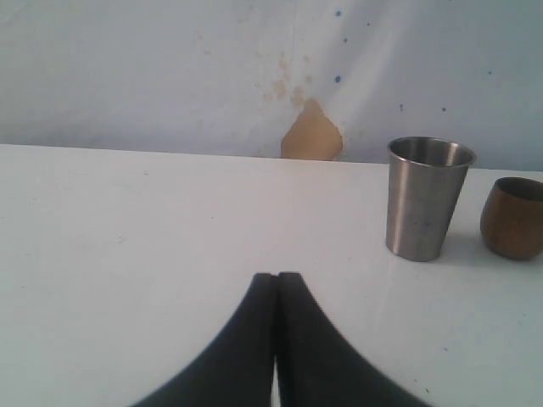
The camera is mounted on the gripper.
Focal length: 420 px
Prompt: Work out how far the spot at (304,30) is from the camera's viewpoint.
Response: around 71.2 cm

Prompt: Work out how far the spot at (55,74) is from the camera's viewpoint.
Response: around 79.4 cm

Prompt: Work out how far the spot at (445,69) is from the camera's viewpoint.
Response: around 71.6 cm

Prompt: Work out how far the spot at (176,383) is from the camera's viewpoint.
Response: around 6.4 cm

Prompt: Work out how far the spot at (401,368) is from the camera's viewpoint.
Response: around 34.0 cm

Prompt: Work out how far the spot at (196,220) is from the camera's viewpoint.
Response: around 55.7 cm

